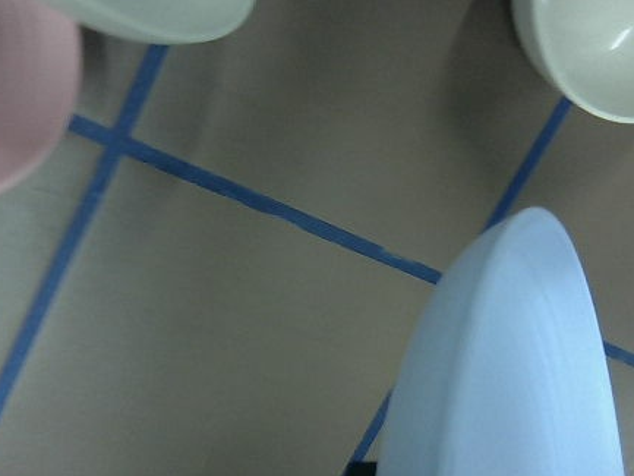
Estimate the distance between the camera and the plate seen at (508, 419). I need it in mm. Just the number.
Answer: 248
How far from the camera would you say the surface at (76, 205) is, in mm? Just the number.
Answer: 382
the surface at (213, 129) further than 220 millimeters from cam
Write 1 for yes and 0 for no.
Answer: 1
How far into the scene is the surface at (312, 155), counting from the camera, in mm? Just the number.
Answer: 404
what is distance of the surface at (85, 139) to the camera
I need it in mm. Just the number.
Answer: 372
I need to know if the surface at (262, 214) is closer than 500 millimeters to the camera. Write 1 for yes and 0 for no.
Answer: 1
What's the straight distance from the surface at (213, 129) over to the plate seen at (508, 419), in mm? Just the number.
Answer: 228
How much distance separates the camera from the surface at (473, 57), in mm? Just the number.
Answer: 407
